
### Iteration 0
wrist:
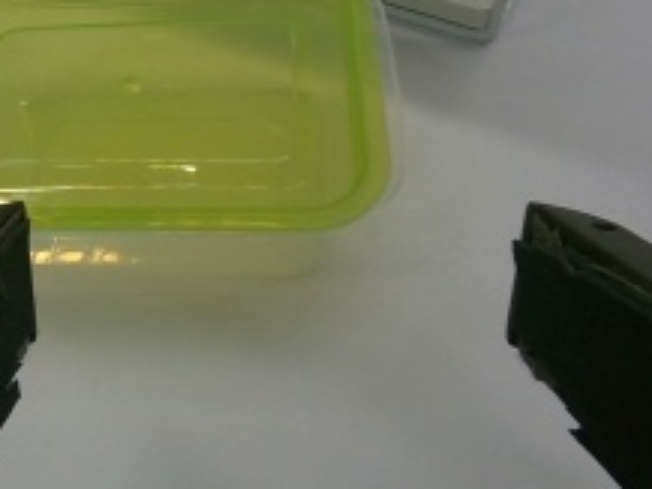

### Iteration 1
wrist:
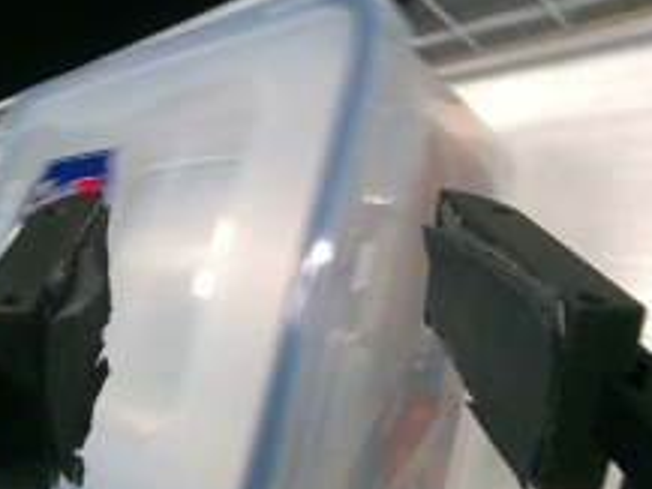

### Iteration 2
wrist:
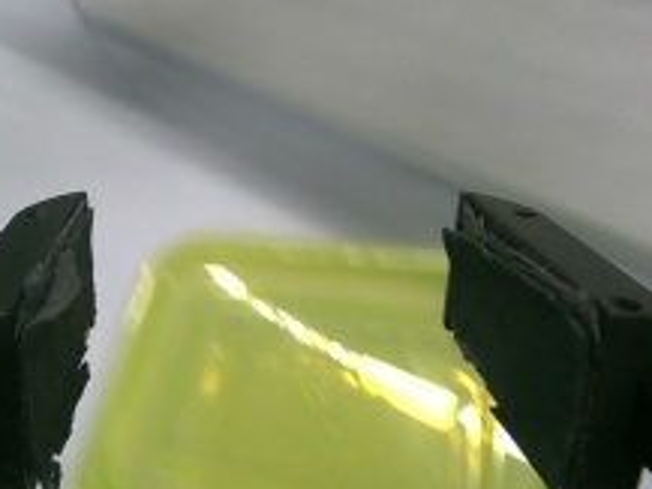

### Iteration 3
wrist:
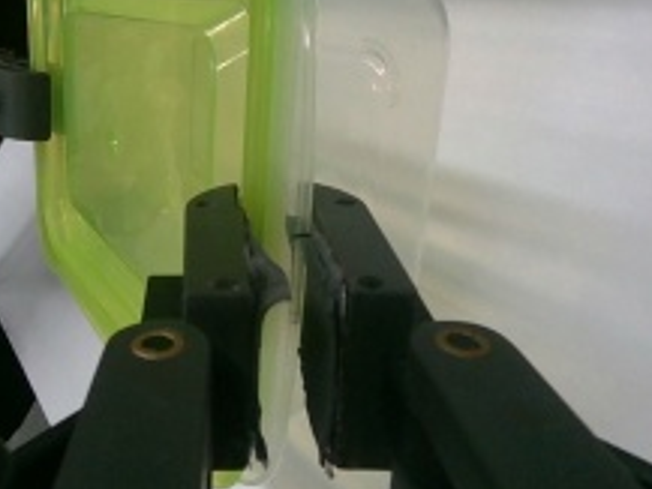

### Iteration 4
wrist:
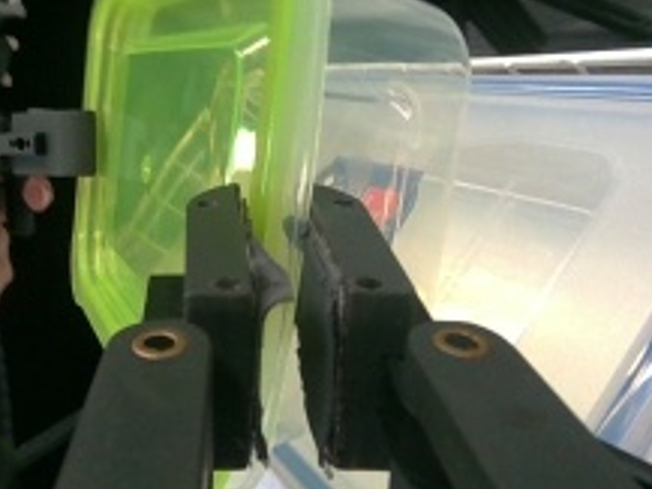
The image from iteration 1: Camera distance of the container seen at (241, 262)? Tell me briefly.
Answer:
Around 0.124 m.
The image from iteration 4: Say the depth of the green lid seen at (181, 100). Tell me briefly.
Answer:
0.187 m or so.
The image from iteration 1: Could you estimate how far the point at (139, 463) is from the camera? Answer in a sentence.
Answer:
The depth is 0.122 m.
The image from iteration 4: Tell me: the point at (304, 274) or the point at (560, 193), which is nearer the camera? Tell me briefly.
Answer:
Looks like the point at (304, 274).
